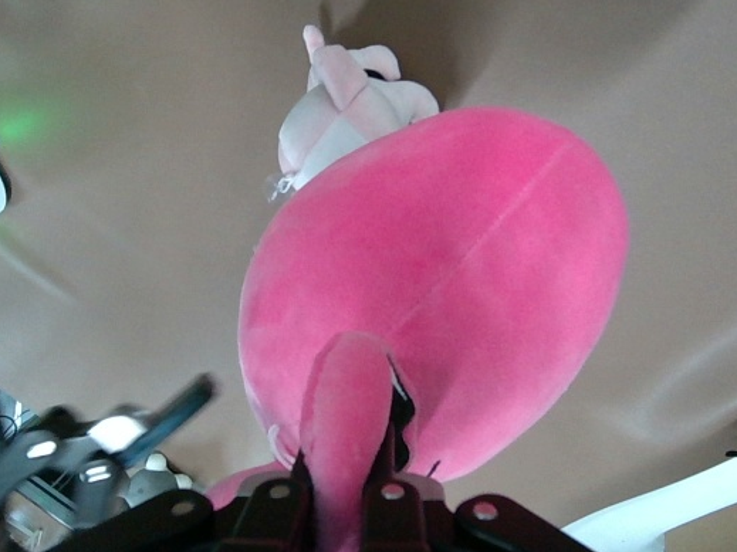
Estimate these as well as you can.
Point to a small pale pink-and-white plush.
x=345, y=107

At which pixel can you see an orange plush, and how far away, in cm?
No orange plush in view, so I can't say.

Give me the depth of the point at x=528, y=349. (Unit: cm) Roughly is fine. Answer in a sentence.
The point at x=528, y=349 is at a depth of 18cm.

Guess how far the point at x=722, y=176 is from the lens. (Unit: cm) Roughly is fine. Answer in a sentence.
In camera coordinates, the point at x=722, y=176 has a depth of 43cm.

